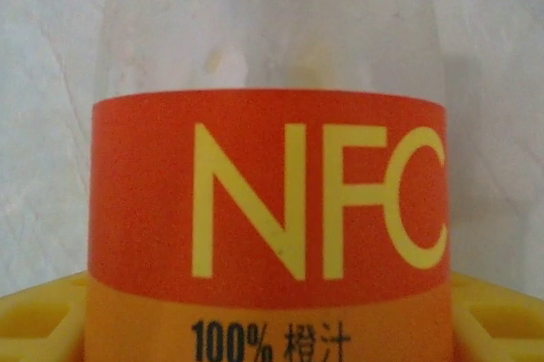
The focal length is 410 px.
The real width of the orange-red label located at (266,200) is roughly 2.8 cm.
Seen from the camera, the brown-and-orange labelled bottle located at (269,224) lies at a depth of 5.2 cm.
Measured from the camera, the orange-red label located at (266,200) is 5.2 cm away.
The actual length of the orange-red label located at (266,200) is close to 5.6 cm.
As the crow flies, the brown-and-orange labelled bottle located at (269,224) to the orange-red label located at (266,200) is 0.3 cm.
